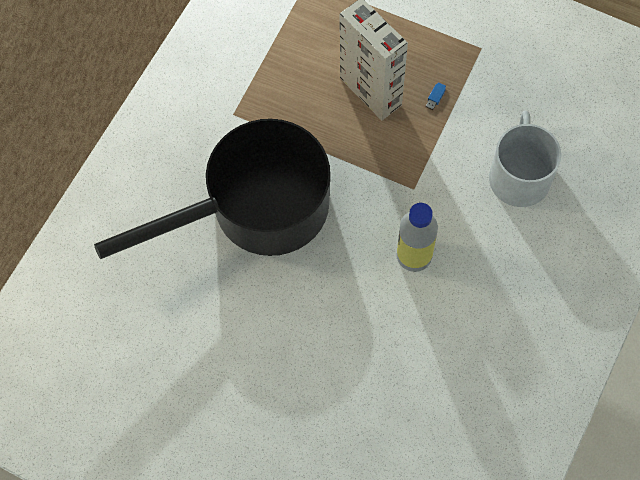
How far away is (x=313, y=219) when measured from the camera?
156.5cm

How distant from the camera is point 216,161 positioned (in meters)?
1.605

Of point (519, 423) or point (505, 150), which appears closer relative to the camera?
point (519, 423)

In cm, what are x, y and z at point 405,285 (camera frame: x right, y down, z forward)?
(11.9, 6.3, 160.4)

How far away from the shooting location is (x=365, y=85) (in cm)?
165.9

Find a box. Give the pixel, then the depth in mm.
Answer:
(372, 58), 1571 mm

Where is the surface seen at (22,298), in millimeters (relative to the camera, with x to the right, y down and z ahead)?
(-415, 82, 1608)

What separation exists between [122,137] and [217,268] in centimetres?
25.4

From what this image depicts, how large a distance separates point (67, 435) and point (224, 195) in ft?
1.310

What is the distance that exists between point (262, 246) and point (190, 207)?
0.117 meters

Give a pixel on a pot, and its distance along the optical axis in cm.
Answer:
(254, 191), 165.7 cm

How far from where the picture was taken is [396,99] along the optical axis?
1674mm

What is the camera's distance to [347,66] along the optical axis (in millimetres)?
1668

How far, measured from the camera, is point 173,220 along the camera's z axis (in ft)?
5.029

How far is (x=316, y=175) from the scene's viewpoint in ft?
5.460

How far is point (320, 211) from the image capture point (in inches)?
61.82

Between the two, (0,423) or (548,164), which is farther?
(548,164)

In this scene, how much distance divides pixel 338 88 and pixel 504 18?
0.921ft
